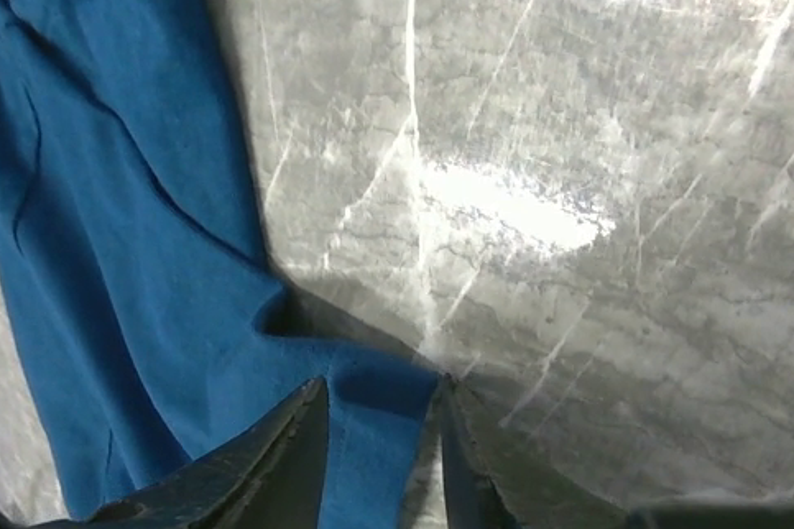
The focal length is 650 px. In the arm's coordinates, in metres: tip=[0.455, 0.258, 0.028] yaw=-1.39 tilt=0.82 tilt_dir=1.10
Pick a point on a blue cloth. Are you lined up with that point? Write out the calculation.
Blue cloth: pixel (61, 43)
Spot straight below the gripper: (394, 388)
Gap right in the picture ≈ -0.131 m
Gap up in the picture ≈ 0.075 m
Picture right, in the arm's axes = (cos(yaw), sin(yaw)) = (cos(-1.39), sin(-1.39)) = (0.180, -0.984)
Picture up, in the arm's axes = (-sin(yaw), cos(yaw)) = (0.984, 0.180)
Move = gap right × picture right + gap up × picture up = -0.131 × (0.180, -0.984) + 0.075 × (0.984, 0.180) = (0.050, 0.142) m
New position = tip + move = (0.455, 0.258) + (0.050, 0.142) = (0.505, 0.400) m
Distance to move = √(0.050² + 0.142²) = 0.151 m
Lined up (within 0.02 m)? 0.151 ≥ 0.02, so no
